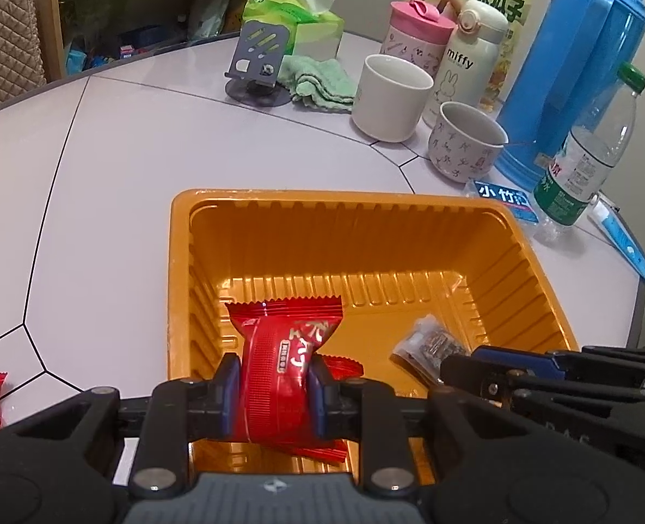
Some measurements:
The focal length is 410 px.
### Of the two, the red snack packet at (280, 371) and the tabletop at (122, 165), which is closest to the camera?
red snack packet

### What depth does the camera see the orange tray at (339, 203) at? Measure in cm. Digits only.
28.7

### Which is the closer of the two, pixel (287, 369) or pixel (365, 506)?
pixel (365, 506)

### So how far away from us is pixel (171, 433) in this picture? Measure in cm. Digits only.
7.2

